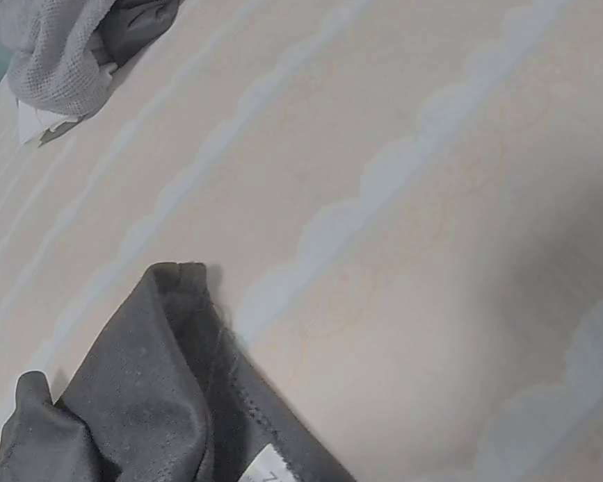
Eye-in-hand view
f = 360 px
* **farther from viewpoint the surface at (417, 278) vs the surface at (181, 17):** the surface at (181, 17)
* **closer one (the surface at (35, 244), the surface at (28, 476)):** the surface at (28, 476)
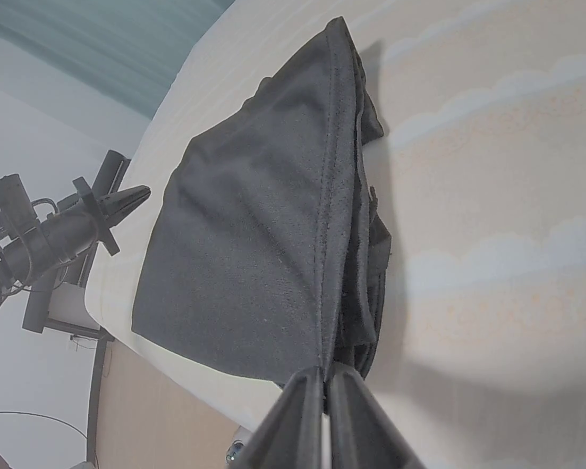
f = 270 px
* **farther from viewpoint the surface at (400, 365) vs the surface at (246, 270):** the surface at (246, 270)
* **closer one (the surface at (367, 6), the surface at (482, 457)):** the surface at (482, 457)
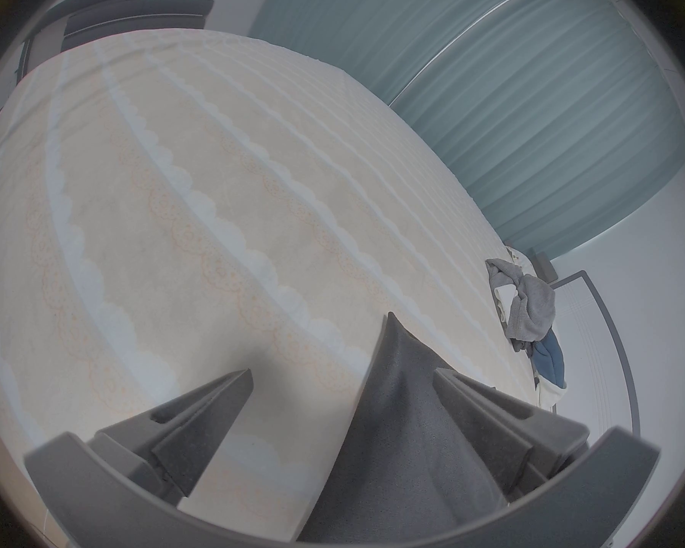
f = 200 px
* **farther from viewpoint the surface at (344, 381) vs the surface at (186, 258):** the surface at (344, 381)
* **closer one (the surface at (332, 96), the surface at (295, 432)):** the surface at (295, 432)
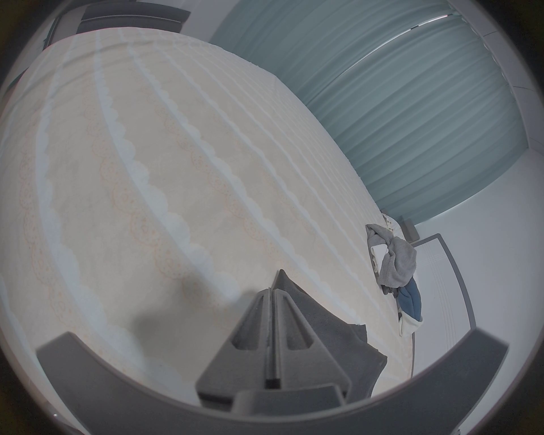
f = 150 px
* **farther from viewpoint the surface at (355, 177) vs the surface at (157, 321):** the surface at (355, 177)
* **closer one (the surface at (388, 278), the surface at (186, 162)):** the surface at (186, 162)
